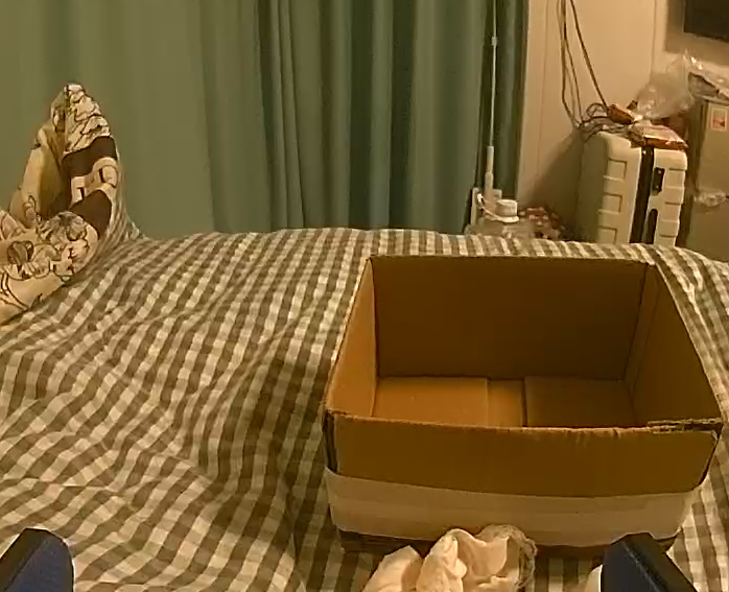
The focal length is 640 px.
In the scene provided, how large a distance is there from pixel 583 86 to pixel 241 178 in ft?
4.053

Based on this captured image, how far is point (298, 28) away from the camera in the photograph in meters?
2.199

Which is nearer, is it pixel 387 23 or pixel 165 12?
pixel 165 12

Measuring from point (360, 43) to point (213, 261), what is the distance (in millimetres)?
1760

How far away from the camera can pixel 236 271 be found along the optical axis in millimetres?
690

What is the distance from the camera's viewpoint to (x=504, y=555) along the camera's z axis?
0.320 metres

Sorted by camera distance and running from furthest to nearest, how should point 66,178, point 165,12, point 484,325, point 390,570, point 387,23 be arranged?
point 387,23 → point 165,12 → point 66,178 → point 484,325 → point 390,570

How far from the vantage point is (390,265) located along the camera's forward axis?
1.563ft

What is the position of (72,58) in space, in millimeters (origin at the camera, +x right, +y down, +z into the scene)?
(-533, -452, 1051)

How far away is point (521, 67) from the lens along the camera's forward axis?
214.2 centimetres

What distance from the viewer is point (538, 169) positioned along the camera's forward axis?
226.7 centimetres

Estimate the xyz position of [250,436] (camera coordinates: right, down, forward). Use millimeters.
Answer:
(-82, 101, 448)

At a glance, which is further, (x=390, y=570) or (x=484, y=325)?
(x=484, y=325)

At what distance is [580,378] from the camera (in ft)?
1.633

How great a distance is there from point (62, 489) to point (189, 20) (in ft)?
4.649

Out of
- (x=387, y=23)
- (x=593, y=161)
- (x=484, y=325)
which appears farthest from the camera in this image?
(x=387, y=23)

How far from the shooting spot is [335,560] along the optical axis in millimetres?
369

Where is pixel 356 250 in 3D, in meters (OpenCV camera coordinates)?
(-0.009, -0.051, 0.711)

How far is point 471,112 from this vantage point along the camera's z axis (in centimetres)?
226.8

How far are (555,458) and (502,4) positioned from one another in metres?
2.164

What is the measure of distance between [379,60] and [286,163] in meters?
0.517

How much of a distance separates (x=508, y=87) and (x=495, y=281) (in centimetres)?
192.5

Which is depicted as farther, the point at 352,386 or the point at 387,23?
the point at 387,23
